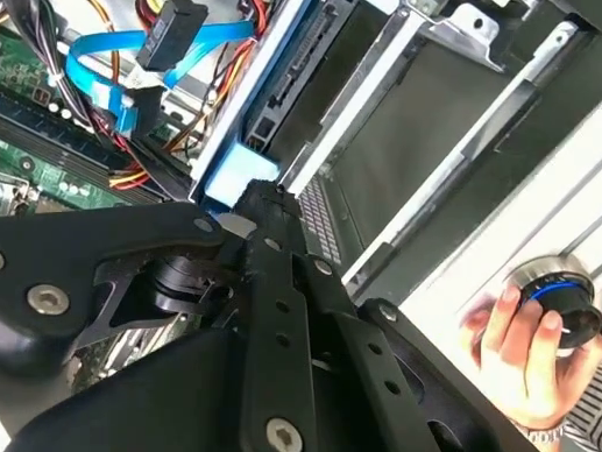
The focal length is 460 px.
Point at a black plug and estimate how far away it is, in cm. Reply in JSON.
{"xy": [175, 25], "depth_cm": 13.8}
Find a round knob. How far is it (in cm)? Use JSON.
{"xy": [565, 298], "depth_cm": 37.0}
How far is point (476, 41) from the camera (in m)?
0.161
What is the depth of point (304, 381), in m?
0.075
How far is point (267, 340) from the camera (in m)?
0.080
